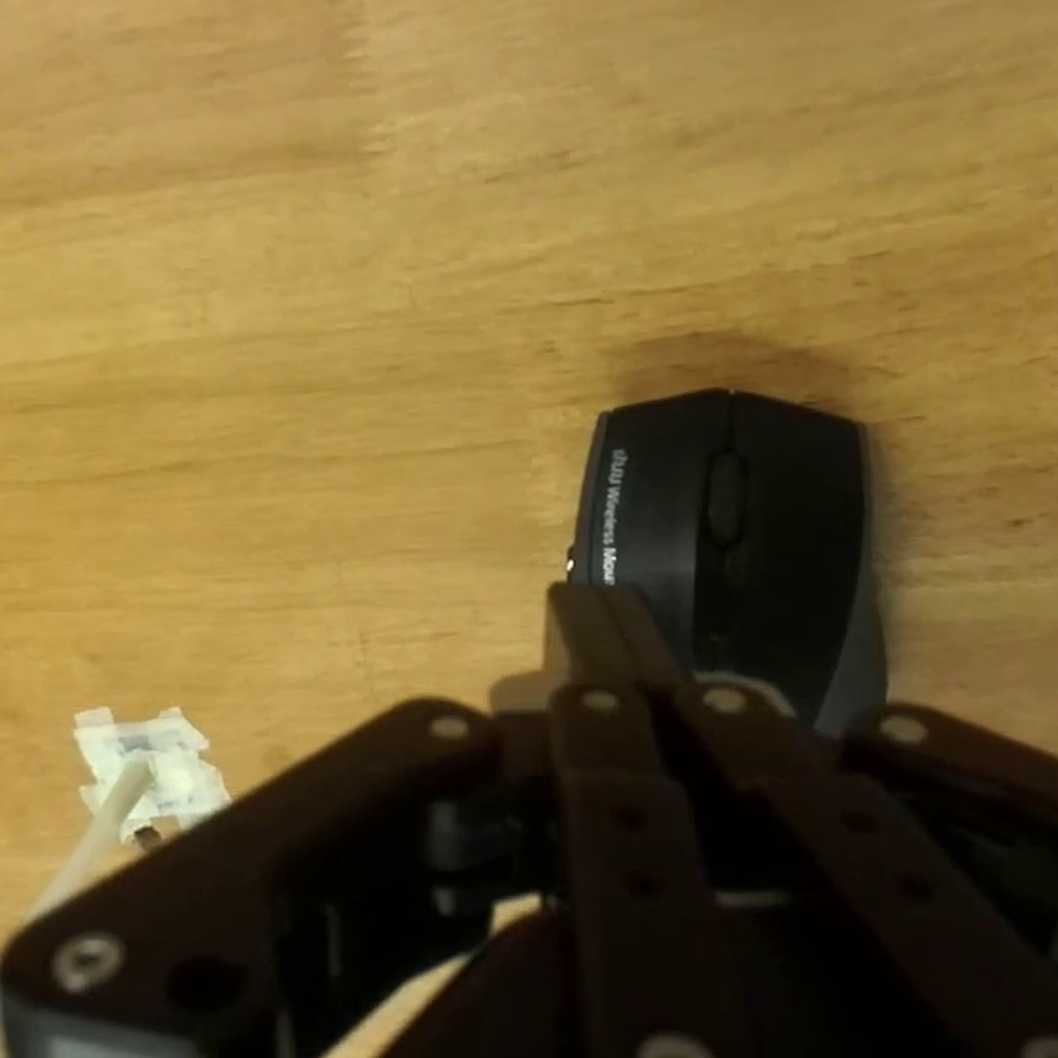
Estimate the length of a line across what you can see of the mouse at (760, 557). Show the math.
True size ≈ 6.6 cm
Edge pixels: (577, 520), (879, 581)
Size in pixels = √((879 − 577)² + (581 − 520)²) = 308 px
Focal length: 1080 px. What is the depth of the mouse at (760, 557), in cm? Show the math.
Distance = focal length × true size / size in pixels = 1080 × 6.6 / 308 = 23.1 cm
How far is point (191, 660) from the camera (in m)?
0.300
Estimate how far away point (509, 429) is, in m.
0.251
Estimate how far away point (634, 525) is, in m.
0.218
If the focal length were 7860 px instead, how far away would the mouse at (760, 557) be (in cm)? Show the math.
Distance = focal length × true size / size in pixels = 7860 × 6.6 / 308 = 168.4 cm
